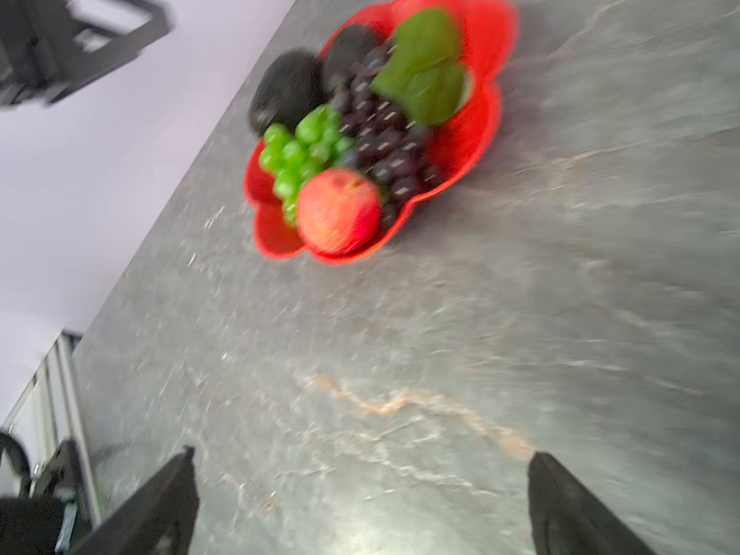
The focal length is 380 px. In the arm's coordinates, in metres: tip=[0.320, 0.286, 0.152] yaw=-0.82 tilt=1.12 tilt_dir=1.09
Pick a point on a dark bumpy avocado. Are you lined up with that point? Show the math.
Dark bumpy avocado: pixel (288, 92)
Spot straight below the gripper: (514, 488)
Gap right in the image ≈ -0.114 m
Gap up in the image ≈ 0.291 m
Image right, in the arm's axes = (cos(yaw), sin(yaw)) = (cos(-0.82), sin(-0.82)) = (0.682, -0.731)
Image up, in the arm's axes = (-sin(yaw), cos(yaw)) = (0.731, 0.682)
Move = gap right × image right + gap up × image up = -0.114 × (0.682, -0.731) + 0.291 × (0.731, 0.682) = (0.135, 0.282) m
Goal = tip + move = (0.320, 0.286) + (0.135, 0.282) = (0.455, 0.568) m
Length of the move = √(0.135² + 0.282²) = 0.313 m
Lined up (within 0.02 m)? 0.313 ≥ 0.02, so no
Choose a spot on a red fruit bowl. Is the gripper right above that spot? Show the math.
Red fruit bowl: pixel (486, 16)
Spot straight below the gripper: (514, 488)
Gap right in the image ≈ 0.053 m, after correcting for the viewing angle (in raw pixels, the point is left of the landing spot)
Gap up in the image ≈ 0.272 m
Image right, in the arm's axes = (cos(yaw), sin(yaw)) = (cos(-0.82), sin(-0.82)) = (0.682, -0.731)
Image up, in the arm's axes = (-sin(yaw), cos(yaw)) = (0.731, 0.682)
Move = gap right × image right + gap up × image up = 0.053 × (0.682, -0.731) + 0.272 × (0.731, 0.682) = (0.235, 0.147) m
Goal = tip + move = (0.320, 0.286) + (0.235, 0.147) = (0.555, 0.433) m
Length of the move = √(0.235² + 0.147²) = 0.277 m
Lined up (within 0.02 m)? 0.277 ≥ 0.02, so no
